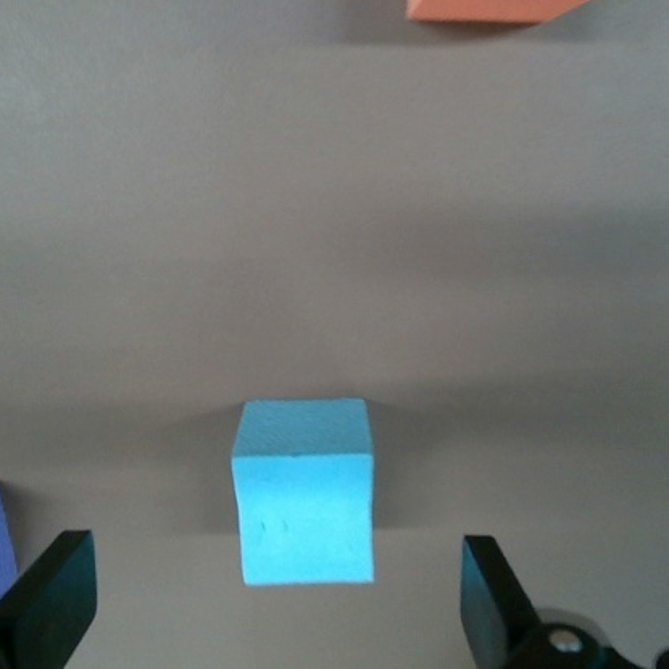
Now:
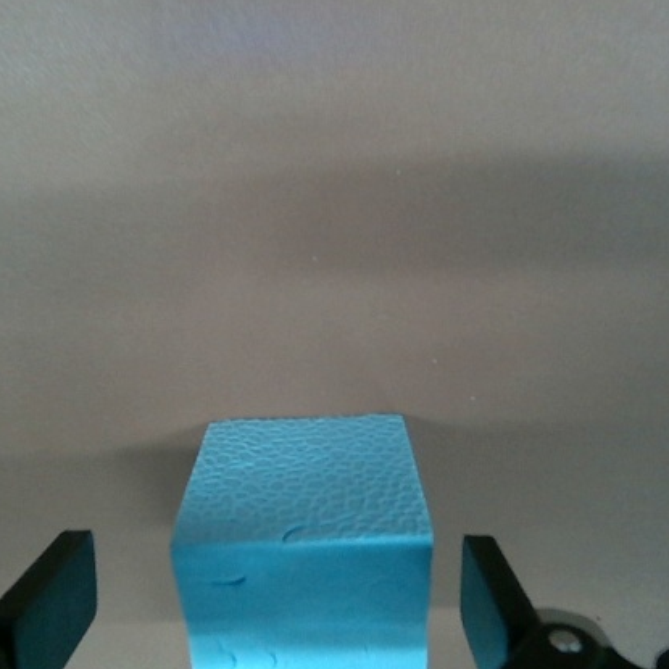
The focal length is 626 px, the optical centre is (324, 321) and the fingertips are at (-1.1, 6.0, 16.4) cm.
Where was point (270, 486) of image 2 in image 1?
[284, 434]
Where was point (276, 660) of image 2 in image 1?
[287, 527]
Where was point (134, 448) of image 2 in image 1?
[199, 416]
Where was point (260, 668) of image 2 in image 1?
[278, 531]
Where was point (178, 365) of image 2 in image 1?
[228, 364]
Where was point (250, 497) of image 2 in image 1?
[274, 439]
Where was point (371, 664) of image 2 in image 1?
[340, 531]
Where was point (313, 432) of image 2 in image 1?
[309, 407]
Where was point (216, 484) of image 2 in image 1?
[254, 432]
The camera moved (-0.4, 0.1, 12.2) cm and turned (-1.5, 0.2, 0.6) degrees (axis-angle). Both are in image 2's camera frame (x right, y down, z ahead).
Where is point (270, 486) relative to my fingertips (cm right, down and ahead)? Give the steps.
Match in image 1: (284, 434)
Lens distortion: small
Corrected for the turn = (284, 434) rotated by (1.5, -0.2, -0.6) degrees = (283, 418)
Parallax in y = 418 − 486 = -68 px
Pixels from centre = 418 − 321 = 97 px
Depth = (focal length × move down − pixels from centre × move ahead) / parallax = (626 × 0.1 − 97 × 12.2) / (-68) = (62.6 − 1183.4) / (-68) = -1120.8 / (-68) = 16.5 cm
Right of the camera = (x − centre x) × depth / focal length = (270 − 324) × 16.5 / 626 = -1.4 cm
Down from the camera = (y − centre y) × depth / focal length = (486 − 321) × 16.5 / 626 = 4.3 cm
Offset = (right, down, depth) − fingertips = (-1.4, 4.3, 16.5) − (-1.1, 6.0, 16.4) = (-0.3, -1.7, 0.1) cm
Between the fingers? maybe
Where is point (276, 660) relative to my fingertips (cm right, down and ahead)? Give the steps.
Match in image 1: (287, 527)
Lens distortion: small
Corrected for the turn = (287, 527) rotated by (1.5, -0.2, -0.6) degrees = (287, 509)
Parallax in y = 509 − 660 = -151 px
Pixels from centre = 509 − 321 = 188 px
Depth = (focal length × move down − pixels from centre × move ahead) / parallax = (626 × 0.1 − 188 × 12.2) / (-151) = (62.6 − 2293.6) / (-151) = -2231 / (-151) = 14.8 cm
Right of the camera = (x − centre x) × depth / focal length = (276 − 324) × 14.8 / 626 = -1.1 cm
Down from the camera = (y − centre y) × depth / focal length = (660 − 321) × 14.8 / 626 = 8.0 cm
Offset = (right, down, depth) − fingertips = (-1.1, 8.0, 14.8) − (-1.1, 6.0, 16.4) = (0.0, 2.0, -1.6) cm
Between the fingers? no
